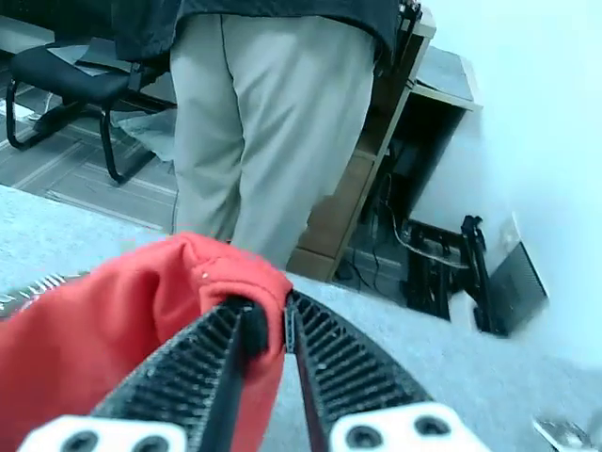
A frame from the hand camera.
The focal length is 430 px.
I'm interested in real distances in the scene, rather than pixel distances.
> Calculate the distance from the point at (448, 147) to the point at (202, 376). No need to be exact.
1240 mm.
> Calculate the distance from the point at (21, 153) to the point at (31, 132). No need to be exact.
110 mm.
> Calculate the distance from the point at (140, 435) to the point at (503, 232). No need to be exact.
1194 mm.
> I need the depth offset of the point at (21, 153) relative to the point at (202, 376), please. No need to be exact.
1558 mm.
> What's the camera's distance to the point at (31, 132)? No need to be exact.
1703 mm.
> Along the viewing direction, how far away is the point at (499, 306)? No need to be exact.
1087 mm.
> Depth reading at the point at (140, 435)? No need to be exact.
70 mm.
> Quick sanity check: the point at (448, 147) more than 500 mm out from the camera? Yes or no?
Yes.
